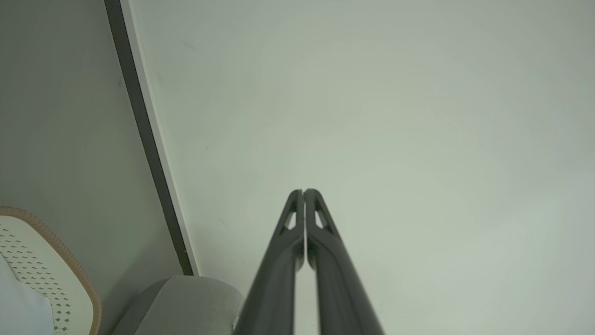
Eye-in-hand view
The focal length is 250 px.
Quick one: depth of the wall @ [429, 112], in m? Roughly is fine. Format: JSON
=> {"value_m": 0.68}
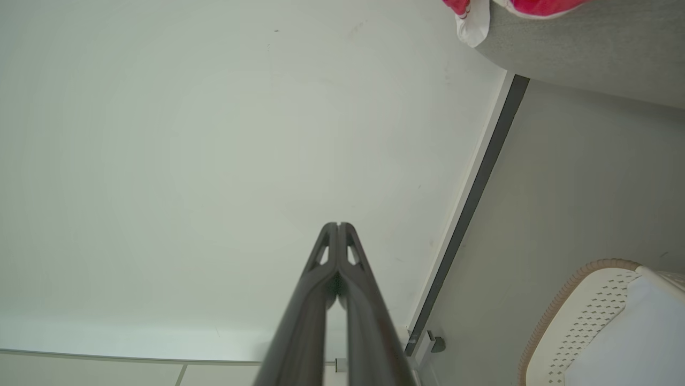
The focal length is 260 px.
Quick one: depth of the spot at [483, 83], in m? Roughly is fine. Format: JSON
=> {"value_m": 0.61}
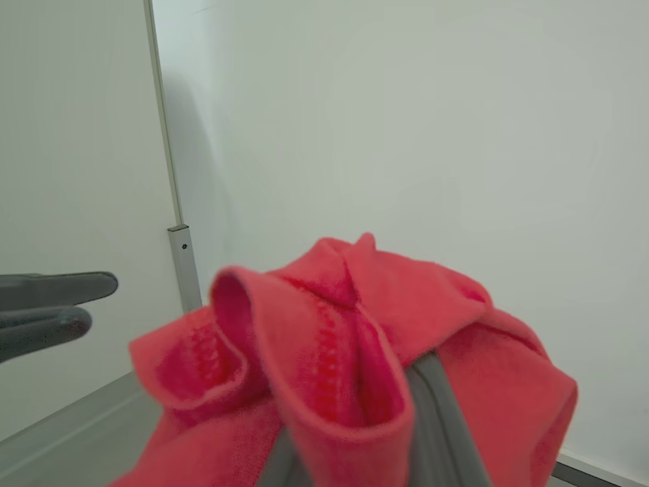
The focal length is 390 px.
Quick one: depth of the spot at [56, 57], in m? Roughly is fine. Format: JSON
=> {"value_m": 0.59}
